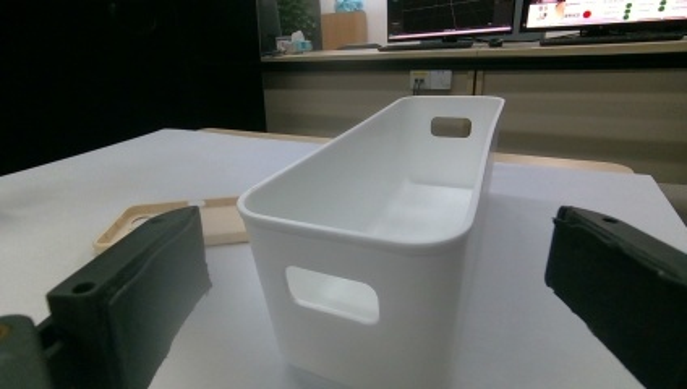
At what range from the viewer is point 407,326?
0.437 feet

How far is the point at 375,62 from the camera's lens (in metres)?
1.225

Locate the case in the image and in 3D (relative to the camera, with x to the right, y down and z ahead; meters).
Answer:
(224,224), at (-0.114, 0.030, 0.338)

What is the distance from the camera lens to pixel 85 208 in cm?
39.7

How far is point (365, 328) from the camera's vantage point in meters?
0.143

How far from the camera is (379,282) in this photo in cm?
12.7

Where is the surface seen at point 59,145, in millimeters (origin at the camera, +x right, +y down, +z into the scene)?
(-1036, -178, 1275)

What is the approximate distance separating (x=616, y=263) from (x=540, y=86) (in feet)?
4.884

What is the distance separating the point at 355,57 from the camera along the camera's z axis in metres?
1.284

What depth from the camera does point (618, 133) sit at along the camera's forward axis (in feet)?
4.175

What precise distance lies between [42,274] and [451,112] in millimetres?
385

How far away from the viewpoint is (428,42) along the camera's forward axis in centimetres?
170.4

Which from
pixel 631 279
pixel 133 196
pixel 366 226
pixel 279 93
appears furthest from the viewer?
pixel 279 93

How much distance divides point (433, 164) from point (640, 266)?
0.318 metres

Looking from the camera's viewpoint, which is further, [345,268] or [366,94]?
[366,94]

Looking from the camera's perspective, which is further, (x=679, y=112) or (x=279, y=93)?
(x=279, y=93)

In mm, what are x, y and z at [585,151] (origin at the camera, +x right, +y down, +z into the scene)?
(934, -162, 1344)

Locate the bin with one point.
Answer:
[381,235]

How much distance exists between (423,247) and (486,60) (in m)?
1.128
